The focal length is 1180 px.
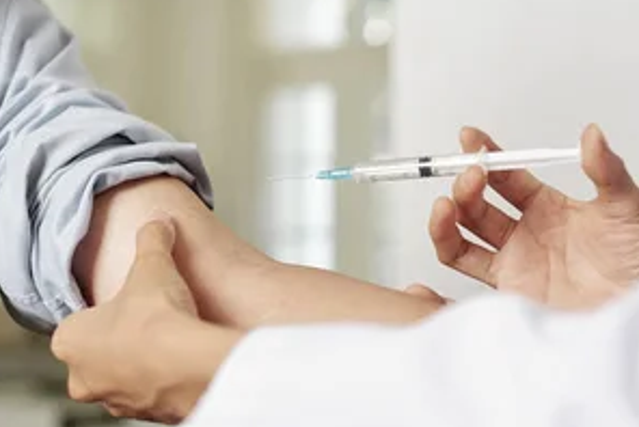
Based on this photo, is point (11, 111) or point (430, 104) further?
point (430, 104)

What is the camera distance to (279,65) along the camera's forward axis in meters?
4.50

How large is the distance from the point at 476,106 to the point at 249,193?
9.72 feet

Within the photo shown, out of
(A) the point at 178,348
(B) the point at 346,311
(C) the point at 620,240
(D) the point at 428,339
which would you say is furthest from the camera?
(C) the point at 620,240

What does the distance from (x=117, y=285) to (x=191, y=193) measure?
0.11m

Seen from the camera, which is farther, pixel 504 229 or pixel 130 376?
pixel 504 229

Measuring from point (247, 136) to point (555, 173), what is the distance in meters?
3.17

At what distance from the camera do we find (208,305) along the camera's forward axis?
88 centimetres

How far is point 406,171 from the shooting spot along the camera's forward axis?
3.55 feet

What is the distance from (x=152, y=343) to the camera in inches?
27.2

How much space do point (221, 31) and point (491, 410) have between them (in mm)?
4218

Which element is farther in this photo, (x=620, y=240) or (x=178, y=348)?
(x=620, y=240)

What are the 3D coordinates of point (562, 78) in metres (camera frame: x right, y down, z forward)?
(0.28, -0.16, 1.38)

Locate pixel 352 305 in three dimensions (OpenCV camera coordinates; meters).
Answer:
(0.02, 0.07, 0.84)

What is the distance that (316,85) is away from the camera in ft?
14.4

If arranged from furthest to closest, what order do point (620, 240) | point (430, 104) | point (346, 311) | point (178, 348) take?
point (430, 104) → point (620, 240) → point (346, 311) → point (178, 348)

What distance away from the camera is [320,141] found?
447 centimetres

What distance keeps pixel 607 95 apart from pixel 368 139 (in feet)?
10.0

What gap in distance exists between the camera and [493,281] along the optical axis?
3.58 feet

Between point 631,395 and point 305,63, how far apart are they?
13.3 feet

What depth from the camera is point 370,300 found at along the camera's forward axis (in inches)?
33.2

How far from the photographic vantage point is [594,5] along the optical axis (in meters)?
1.36

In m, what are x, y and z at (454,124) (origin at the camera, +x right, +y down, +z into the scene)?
(0.16, -0.11, 1.45)
